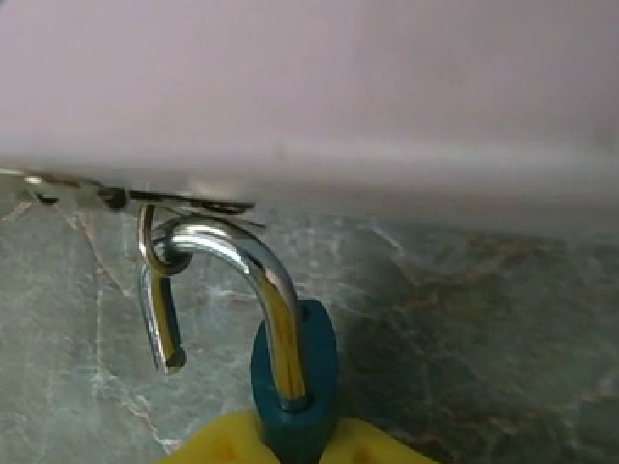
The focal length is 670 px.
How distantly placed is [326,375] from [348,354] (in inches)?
0.95

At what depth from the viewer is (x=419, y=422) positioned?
101mm

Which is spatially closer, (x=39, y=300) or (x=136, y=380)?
(x=136, y=380)

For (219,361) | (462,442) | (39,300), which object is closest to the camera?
(462,442)

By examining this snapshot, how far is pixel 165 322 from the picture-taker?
0.299 ft

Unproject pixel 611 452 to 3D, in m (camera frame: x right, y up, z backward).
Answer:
(0.039, -0.029, -0.086)

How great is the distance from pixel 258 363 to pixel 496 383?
0.113 ft

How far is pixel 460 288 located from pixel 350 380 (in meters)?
0.024

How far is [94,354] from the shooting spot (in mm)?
146

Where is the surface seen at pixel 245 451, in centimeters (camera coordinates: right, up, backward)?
(-0.8, -2.7, -8.3)

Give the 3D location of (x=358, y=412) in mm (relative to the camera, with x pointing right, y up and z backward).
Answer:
(8, -29, -107)

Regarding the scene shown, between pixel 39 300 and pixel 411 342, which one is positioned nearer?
pixel 411 342

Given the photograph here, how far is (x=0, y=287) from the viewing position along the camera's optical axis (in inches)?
6.72

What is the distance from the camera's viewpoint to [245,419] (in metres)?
0.089

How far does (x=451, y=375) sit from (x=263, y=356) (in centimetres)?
3.0

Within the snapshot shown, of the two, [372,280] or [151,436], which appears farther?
[151,436]

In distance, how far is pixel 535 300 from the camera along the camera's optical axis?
0.093 metres

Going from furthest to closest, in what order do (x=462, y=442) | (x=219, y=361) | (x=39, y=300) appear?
1. (x=39, y=300)
2. (x=219, y=361)
3. (x=462, y=442)

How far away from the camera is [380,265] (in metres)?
0.108

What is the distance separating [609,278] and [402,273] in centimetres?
3.1

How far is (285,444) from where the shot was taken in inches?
3.28

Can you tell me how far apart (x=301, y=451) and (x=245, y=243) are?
1.06 inches

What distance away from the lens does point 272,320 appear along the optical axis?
0.080 meters
